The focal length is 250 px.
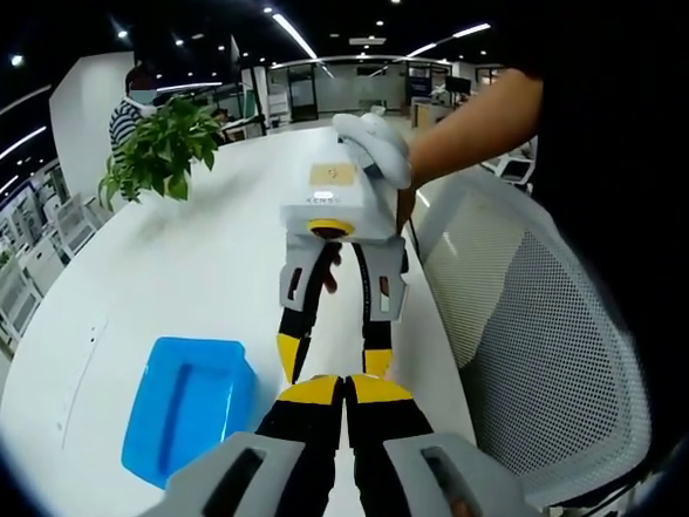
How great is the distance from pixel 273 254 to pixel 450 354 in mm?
321

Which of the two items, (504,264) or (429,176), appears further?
(504,264)

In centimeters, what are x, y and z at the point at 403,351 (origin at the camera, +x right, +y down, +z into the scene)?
(6.7, 10.4, 26.0)

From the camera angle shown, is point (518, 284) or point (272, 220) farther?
point (272, 220)

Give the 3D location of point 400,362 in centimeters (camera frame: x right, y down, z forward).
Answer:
(6.1, 11.3, 24.9)

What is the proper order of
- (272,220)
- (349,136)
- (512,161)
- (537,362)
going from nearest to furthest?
(349,136) < (537,362) < (272,220) < (512,161)

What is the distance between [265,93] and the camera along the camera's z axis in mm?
4888

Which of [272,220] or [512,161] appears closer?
[272,220]

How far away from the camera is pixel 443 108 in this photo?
3.993m

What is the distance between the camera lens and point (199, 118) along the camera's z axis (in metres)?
0.515

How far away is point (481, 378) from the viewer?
0.226 m

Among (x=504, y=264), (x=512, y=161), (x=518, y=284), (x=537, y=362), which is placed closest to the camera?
(x=537, y=362)

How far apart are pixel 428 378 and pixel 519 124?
281 millimetres

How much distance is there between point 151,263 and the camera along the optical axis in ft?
1.425

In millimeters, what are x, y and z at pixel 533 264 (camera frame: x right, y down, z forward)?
(207, 5, 213)

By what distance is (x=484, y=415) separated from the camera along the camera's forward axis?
0.643 feet

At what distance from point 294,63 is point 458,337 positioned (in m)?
6.456

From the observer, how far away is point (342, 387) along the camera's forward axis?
0.107 m

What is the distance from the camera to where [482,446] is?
17.5 cm

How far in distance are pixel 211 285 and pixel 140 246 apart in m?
0.367

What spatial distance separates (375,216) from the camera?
0.133 meters

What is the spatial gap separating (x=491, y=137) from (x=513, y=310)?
0.183m

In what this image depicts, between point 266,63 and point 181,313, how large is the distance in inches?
246.33
